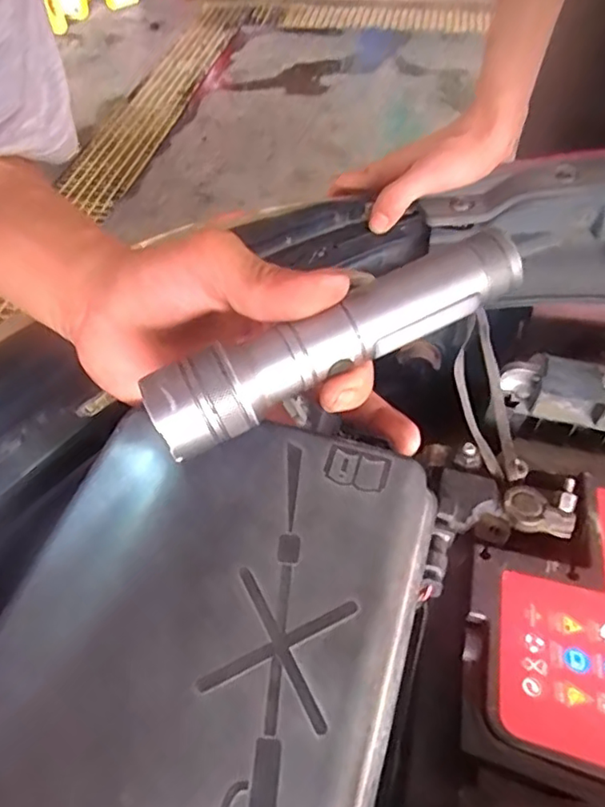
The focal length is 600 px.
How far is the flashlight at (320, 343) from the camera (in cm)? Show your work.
Opposite edges: (154, 424), (521, 257)
Real size ≈ 15.7 cm
Size in pixels = √((521 - 154)² + (424 - 257)²) = 403 px
Distance = focal length · real size / size in pixels = 600 · 15.7 / 403 = 23.4 cm
